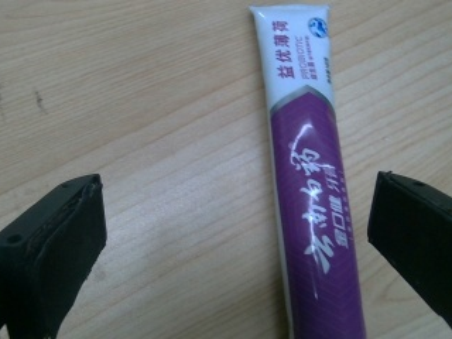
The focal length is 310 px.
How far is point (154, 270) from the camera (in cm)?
14.5
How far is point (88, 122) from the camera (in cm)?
16.5
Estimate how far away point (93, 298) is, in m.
0.141
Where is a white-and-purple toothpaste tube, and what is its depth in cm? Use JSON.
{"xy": [314, 212], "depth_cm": 12.9}
